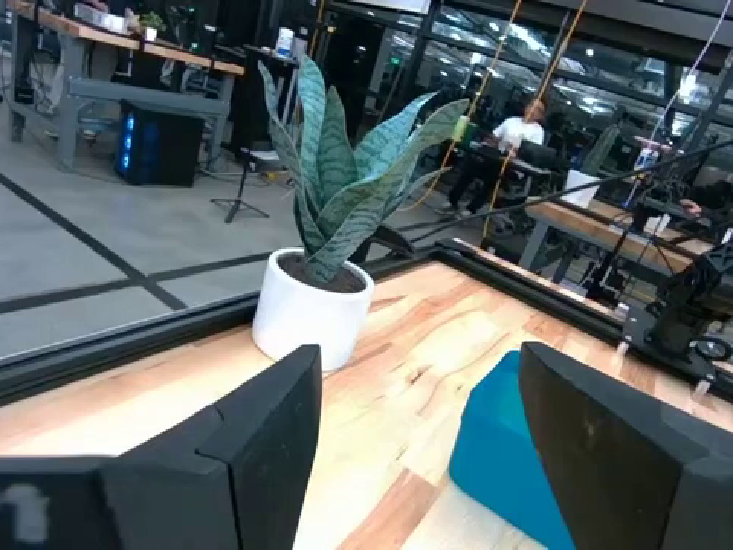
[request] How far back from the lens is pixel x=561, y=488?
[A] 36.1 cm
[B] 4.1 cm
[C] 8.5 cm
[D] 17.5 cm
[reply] [C] 8.5 cm
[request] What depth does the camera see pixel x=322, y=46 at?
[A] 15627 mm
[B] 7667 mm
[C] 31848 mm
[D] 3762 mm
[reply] [D] 3762 mm
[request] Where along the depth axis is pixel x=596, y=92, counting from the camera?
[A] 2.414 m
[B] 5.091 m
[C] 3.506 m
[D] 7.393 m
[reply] [C] 3.506 m
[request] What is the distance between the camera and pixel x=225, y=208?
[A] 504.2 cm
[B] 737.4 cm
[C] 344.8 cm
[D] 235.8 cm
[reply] [C] 344.8 cm
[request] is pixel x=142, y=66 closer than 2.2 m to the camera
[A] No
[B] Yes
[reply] [A] No
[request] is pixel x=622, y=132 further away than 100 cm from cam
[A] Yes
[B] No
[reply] [A] Yes
